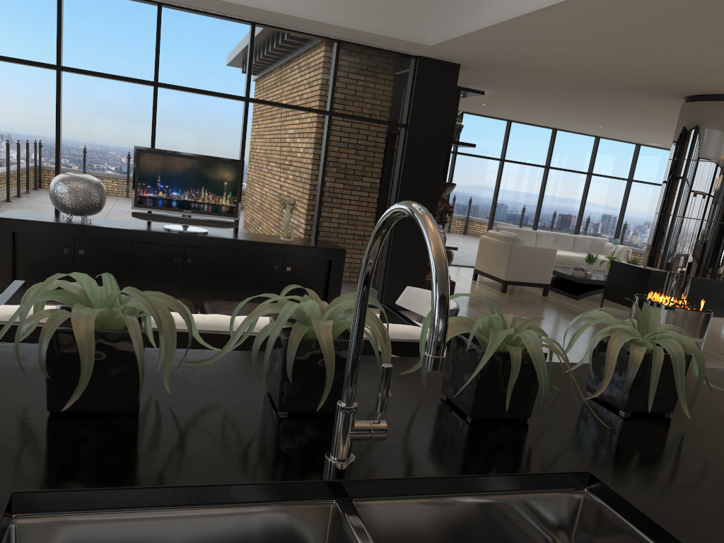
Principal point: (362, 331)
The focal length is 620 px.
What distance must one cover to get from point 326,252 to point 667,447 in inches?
198

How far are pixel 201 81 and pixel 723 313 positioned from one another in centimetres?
761

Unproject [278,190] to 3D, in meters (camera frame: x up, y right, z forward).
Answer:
(1.48, -0.88, 6.54)

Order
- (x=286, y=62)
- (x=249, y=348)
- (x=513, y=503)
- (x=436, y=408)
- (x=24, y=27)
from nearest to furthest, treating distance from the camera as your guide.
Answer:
1. (x=513, y=503)
2. (x=436, y=408)
3. (x=249, y=348)
4. (x=24, y=27)
5. (x=286, y=62)

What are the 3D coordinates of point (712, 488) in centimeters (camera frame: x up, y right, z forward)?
(-27, 61, 108)

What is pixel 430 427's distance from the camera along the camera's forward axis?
1173mm

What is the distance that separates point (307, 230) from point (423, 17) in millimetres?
2370

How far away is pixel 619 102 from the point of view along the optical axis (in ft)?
25.2

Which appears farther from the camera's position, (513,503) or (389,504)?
(513,503)

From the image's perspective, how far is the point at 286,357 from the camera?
1.10 meters

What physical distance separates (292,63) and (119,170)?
78.6 inches

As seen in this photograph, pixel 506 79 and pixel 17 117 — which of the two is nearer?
pixel 17 117

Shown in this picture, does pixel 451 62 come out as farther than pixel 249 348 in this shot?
Yes

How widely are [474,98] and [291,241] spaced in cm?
457

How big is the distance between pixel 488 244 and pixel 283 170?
4.46 m

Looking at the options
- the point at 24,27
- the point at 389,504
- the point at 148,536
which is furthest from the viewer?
the point at 24,27

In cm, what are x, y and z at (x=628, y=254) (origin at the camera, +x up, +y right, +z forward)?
(147, 508, 1188)

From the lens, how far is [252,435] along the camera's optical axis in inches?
40.7

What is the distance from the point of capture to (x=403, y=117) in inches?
265

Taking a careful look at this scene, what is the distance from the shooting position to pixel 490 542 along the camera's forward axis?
105cm

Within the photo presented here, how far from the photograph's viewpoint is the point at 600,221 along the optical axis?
496 inches

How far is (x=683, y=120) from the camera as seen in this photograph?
22.0 feet

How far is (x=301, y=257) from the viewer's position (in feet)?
19.7
